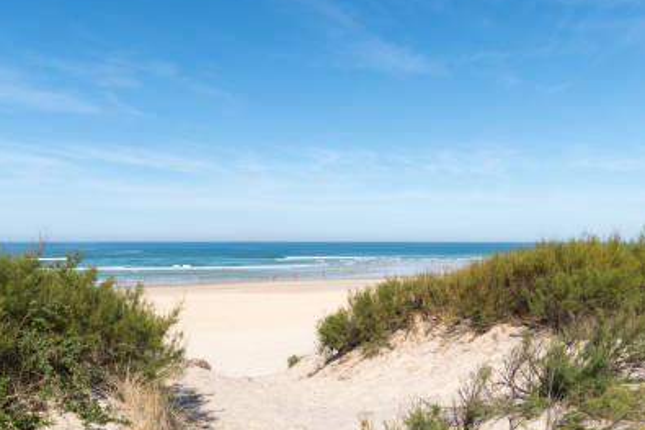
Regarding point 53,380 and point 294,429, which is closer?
point 53,380

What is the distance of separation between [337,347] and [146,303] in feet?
14.2

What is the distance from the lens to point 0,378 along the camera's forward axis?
375cm

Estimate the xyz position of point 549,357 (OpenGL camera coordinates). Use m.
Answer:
(2.09, -1.33, -4.41)

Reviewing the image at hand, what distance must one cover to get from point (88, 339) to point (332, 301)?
16.6m

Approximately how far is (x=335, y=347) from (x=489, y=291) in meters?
3.07

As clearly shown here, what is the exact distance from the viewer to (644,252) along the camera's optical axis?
7914mm

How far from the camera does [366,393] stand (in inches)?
276

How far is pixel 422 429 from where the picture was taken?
10.9 ft

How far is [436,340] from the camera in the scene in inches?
323

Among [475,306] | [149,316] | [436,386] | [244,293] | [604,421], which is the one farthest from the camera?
[244,293]

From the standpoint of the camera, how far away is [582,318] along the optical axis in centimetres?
641

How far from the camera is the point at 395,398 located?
260 inches

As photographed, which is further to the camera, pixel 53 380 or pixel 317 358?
pixel 317 358

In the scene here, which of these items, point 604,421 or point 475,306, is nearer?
point 604,421

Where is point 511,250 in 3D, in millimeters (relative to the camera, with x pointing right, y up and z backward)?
(3527, -713, -9082)

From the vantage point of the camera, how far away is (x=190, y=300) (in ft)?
70.8

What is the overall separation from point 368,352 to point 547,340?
308 centimetres

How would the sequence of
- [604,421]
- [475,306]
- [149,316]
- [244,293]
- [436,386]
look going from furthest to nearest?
[244,293]
[475,306]
[436,386]
[149,316]
[604,421]

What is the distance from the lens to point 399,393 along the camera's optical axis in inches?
266

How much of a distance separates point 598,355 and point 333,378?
474 cm

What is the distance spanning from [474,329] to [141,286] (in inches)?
210

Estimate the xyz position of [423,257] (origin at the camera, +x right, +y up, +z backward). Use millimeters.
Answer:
(14550, -6429, -69655)
